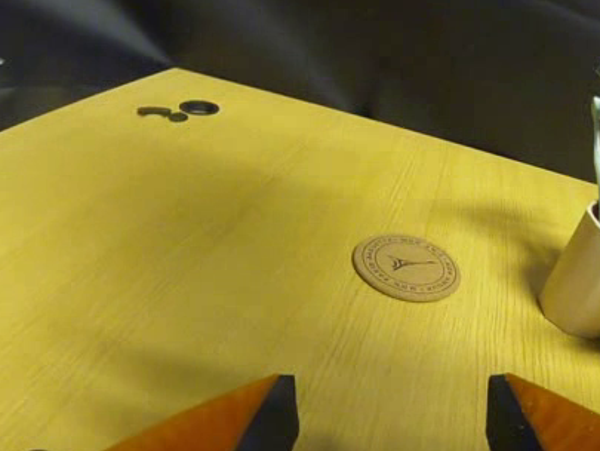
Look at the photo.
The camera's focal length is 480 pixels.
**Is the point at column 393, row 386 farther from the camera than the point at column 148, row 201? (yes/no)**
No.

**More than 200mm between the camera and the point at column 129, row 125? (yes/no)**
Yes.

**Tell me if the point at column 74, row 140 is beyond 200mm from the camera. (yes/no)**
Yes.

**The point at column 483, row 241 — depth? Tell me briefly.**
About 429mm from the camera.

